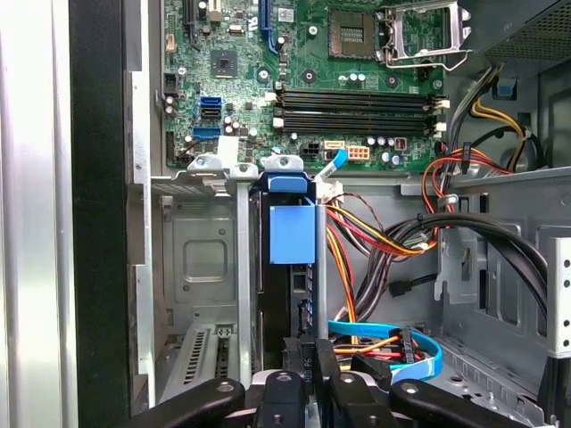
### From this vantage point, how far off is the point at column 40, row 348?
~29.2 cm.

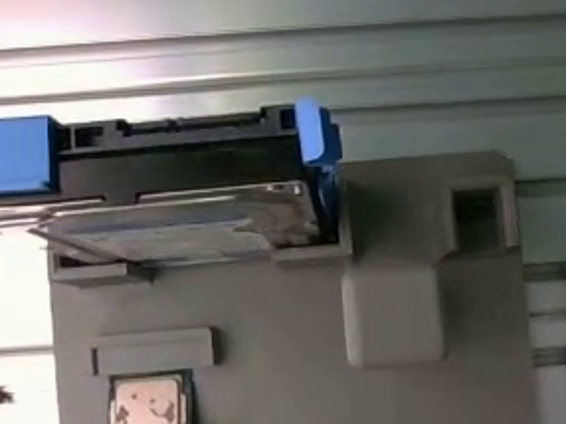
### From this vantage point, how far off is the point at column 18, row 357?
~37.5 cm.

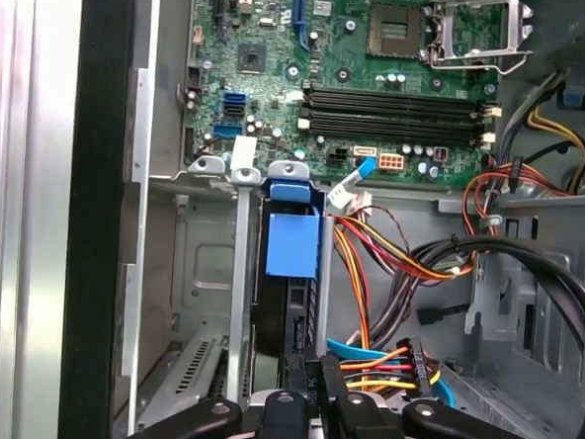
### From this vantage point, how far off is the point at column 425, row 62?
~30.8 cm.

